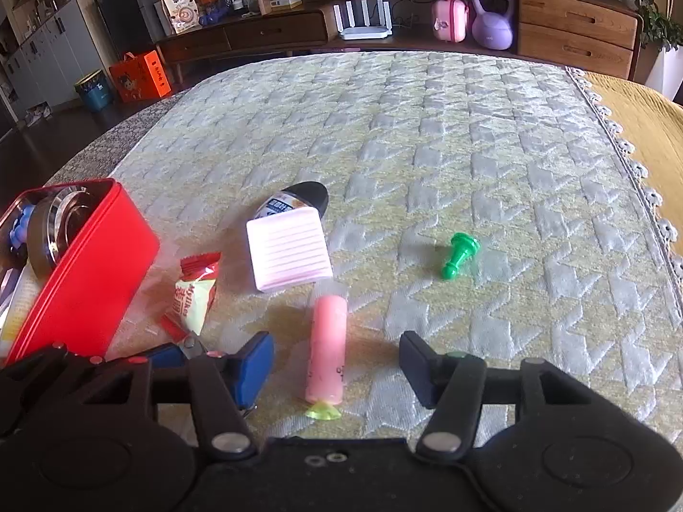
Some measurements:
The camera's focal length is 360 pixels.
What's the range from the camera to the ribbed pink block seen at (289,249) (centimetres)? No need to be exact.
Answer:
about 20 centimetres
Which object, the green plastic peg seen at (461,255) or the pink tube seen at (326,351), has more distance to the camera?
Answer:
the green plastic peg
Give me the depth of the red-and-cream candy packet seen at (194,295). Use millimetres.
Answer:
about 184 millimetres
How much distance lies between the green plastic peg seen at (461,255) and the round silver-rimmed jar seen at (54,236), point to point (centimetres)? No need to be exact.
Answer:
about 23 centimetres
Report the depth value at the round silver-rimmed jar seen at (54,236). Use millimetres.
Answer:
about 162 millimetres
